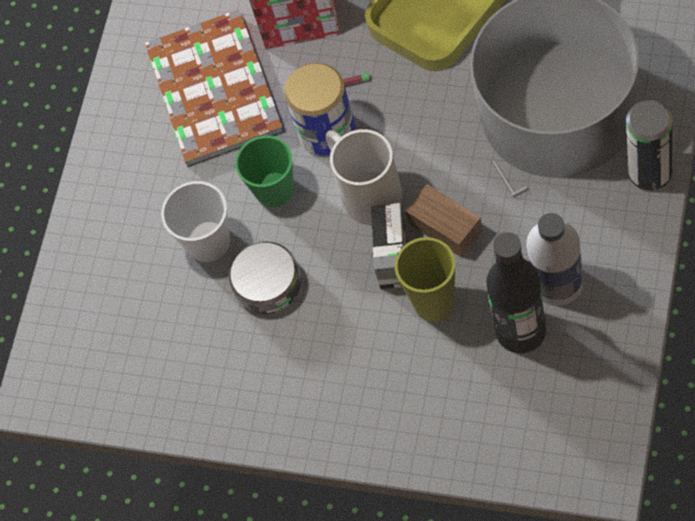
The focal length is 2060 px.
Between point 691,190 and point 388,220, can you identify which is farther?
point 691,190

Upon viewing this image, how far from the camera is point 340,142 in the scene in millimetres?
2457

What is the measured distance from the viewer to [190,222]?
2.54 m

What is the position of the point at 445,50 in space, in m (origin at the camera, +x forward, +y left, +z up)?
(2.609, -0.124, 0.266)

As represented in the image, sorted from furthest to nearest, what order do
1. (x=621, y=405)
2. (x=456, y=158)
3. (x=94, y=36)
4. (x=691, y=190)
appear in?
(x=94, y=36) → (x=691, y=190) → (x=456, y=158) → (x=621, y=405)

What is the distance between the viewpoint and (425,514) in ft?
10.57

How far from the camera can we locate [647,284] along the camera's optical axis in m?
2.43

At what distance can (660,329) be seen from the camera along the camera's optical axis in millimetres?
2406

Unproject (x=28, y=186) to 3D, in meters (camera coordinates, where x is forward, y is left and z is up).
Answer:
(3.585, 0.557, 0.130)

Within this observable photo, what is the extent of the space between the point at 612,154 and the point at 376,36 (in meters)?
0.34

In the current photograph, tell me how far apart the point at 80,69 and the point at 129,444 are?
1377 mm

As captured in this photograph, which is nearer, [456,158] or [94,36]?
[456,158]

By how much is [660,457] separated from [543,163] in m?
0.88

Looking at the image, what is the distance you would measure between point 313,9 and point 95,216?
1.236 feet

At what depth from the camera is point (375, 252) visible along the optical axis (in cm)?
243.9

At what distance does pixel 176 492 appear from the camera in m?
3.30

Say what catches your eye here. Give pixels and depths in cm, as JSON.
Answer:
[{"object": "bottle", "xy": [556, 259], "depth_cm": 233.6}, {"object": "can", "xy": [650, 145], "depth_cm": 238.0}]

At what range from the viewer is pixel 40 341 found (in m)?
2.51
